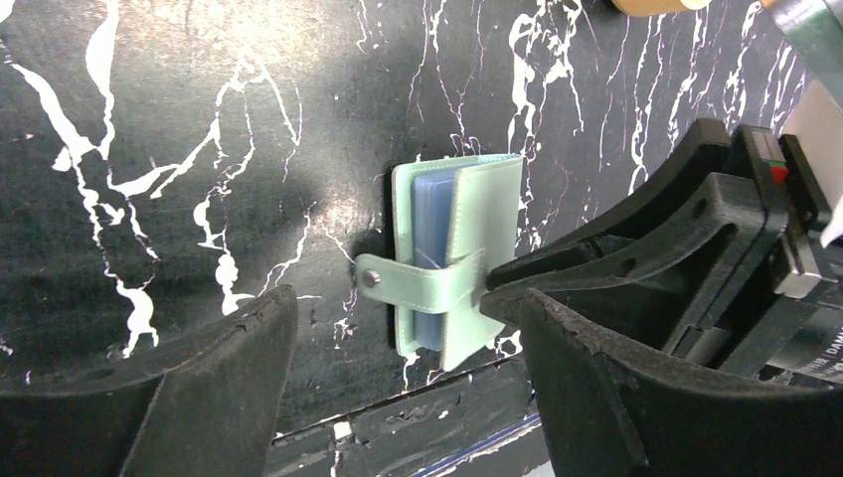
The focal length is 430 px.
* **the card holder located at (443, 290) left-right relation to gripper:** right
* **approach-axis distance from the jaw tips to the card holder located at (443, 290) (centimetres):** 3
